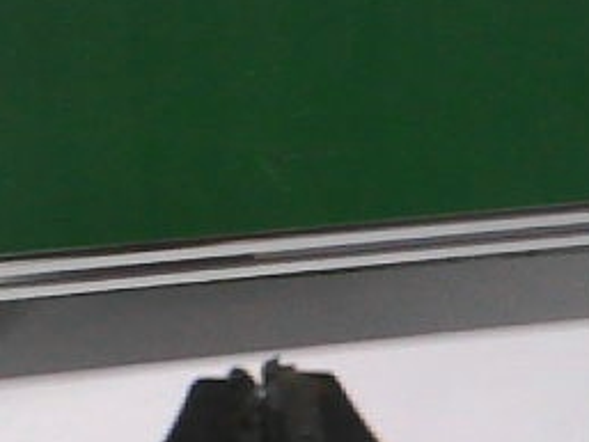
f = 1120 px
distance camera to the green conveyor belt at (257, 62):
38.0 cm
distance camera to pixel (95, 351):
38.9 cm
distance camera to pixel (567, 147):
36.7 cm
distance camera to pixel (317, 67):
38.1 cm
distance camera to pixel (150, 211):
33.9 cm
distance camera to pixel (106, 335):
39.3 cm
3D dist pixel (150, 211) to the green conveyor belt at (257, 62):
7.2 cm
